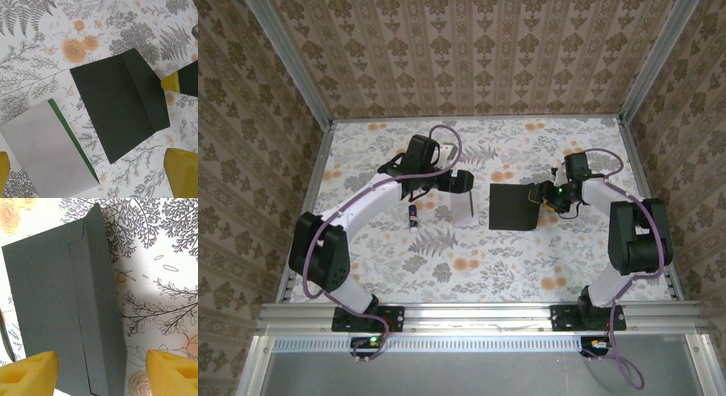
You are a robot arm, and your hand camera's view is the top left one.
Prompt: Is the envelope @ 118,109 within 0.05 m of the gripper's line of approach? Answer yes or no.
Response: No

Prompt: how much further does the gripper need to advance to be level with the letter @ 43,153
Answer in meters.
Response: ~0.084 m

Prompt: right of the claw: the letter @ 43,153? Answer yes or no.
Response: No

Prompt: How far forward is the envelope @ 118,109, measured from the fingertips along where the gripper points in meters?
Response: ~0.189 m

